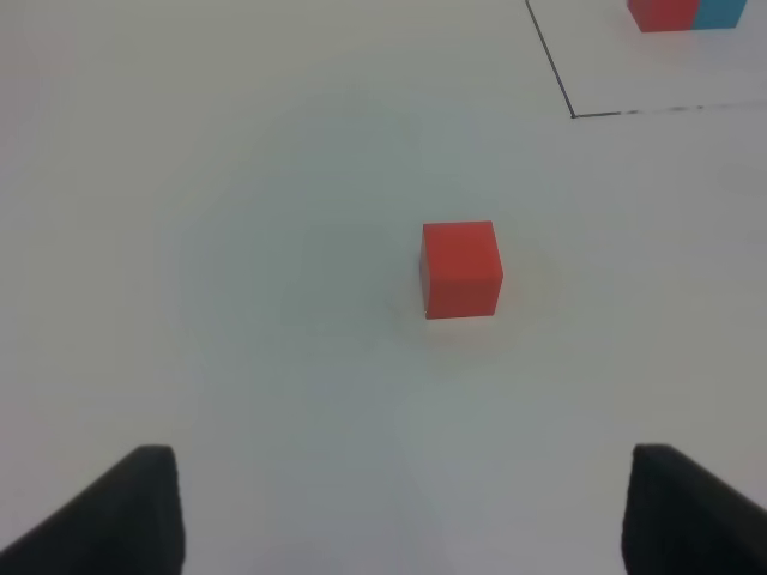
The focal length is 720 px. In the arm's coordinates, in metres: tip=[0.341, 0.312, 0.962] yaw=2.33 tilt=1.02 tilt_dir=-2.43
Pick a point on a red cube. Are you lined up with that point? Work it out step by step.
Red cube: pixel (461, 270)
Spot straight below the gripper: below the picture
Offset right in the picture: about 0.047 m
Offset up in the picture: about 0.177 m
Picture right, in the arm's axes = (cos(yaw), sin(yaw)) = (cos(2.33), sin(2.33)) = (-0.688, 0.725)
Picture up, in the arm's axes = (-sin(yaw), cos(yaw)) = (-0.725, -0.688)
Move = offset right * picture right + offset up * picture up = 0.047 * (-0.688, 0.725) + 0.177 * (-0.725, -0.688) = (-0.161, -0.088) m
Goal = tip + move = (0.341, 0.312) + (-0.161, -0.088) = (0.180, 0.224) m
Length of the move = sqrt((-0.161)^2 + (-0.088)^2) = 0.183 m
Lined up (within 0.02 m)? 0.183 >= 0.02, so no
